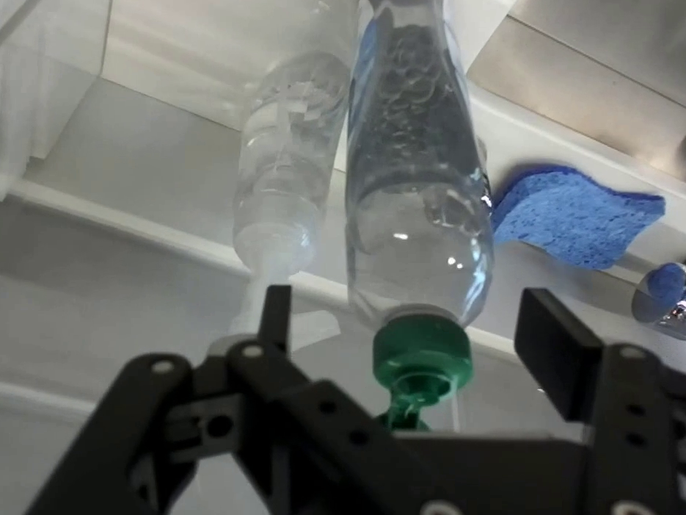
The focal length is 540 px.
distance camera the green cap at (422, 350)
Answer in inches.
6.3 in
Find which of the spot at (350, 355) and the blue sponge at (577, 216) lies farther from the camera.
the blue sponge at (577, 216)
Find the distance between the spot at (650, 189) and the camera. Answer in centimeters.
39.5 cm
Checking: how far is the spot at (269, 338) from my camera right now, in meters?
0.125 m
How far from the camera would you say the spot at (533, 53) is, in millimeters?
508 mm
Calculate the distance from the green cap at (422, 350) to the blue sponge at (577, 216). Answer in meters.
0.282 m
